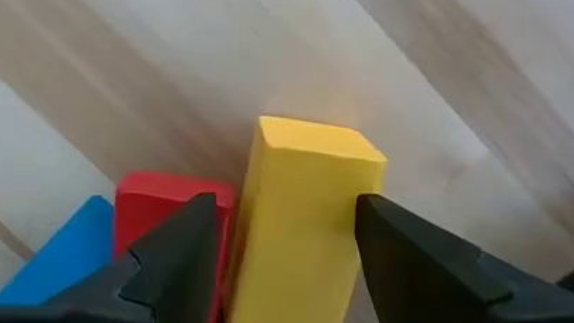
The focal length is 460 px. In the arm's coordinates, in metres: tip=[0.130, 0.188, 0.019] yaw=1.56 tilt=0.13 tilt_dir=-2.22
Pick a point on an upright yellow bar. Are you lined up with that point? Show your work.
Upright yellow bar: at (298, 231)
Going straight down, the gripper lands at: (289, 214)
Gap right in the image ≈ 0.002 m
Gap up in the image ≈ -0.003 m
Image right, in the arm's axes = (cos(yaw), sin(yaw)) = (cos(1.56), sin(1.56)) = (0.011, 1.000)
Image up, in the arm's axes = (-sin(yaw), cos(yaw)) = (-1.000, 0.011)
Move = gap right · image right + gap up · image up = 0.002 · (0.011, 1.000) + (-0.003) · (-1.000, 0.011) = (0.003, 0.002) m
Goal = tip + move = (0.130, 0.188) + (0.003, 0.002) = (0.133, 0.190) m
Distance to move = √(0.003² + 0.002²) = 0.004 m
Lined up (within 0.02 m)? 0.004 < 0.02, so yes
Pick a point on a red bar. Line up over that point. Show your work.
Red bar: at (157, 204)
Going straight down, the gripper lands at: (289, 214)
Gap right in the image ≈ -0.032 m
Gap up in the image ≈ 0.002 m
Image right, in the arm's axes = (cos(yaw), sin(yaw)) = (cos(1.56), sin(1.56)) = (0.011, 1.000)
Image up, in the arm's axes = (-sin(yaw), cos(yaw)) = (-1.000, 0.011)
Move = gap right · image right + gap up · image up = -0.032 · (0.011, 1.000) + 0.002 · (-1.000, 0.011) = (-0.002, -0.032) m
Goal = tip + move = (0.130, 0.188) + (-0.002, -0.032) = (0.128, 0.156) m
Distance to move = √((-0.002)² + (-0.032)²) = 0.032 m
Lined up to begin with (within 0.02 m)? 0.032 ≥ 0.02, so no
